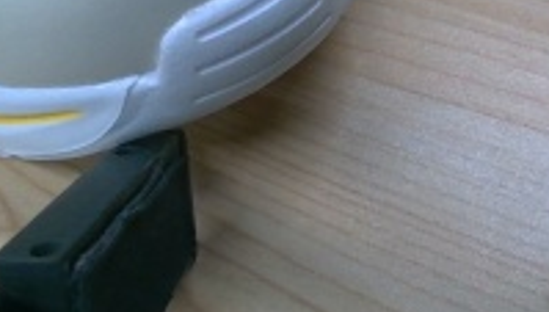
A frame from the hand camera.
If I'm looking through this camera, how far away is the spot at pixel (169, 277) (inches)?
approx. 3.2 in
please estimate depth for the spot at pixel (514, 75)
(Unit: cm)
approx. 11.3 cm
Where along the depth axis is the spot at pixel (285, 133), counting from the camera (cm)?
approx. 11.4 cm
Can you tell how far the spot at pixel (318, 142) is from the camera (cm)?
approx. 11.3 cm
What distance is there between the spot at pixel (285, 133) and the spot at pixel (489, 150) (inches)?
approx. 1.5 in
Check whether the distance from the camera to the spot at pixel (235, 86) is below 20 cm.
yes
